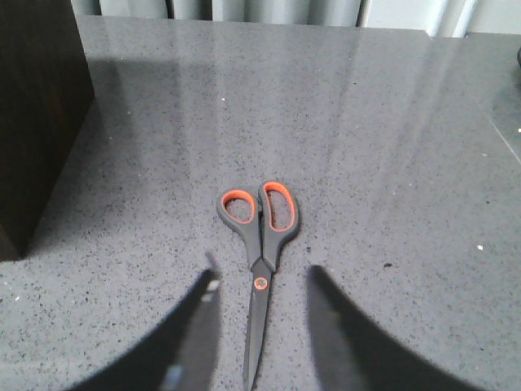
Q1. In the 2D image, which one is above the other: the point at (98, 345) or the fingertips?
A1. the fingertips

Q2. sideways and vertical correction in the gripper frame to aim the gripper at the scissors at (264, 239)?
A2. right by 0.1 inches and down by 3.7 inches

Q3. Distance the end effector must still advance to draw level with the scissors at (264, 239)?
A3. 8.3 inches

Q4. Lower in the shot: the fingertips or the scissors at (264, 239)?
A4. the fingertips

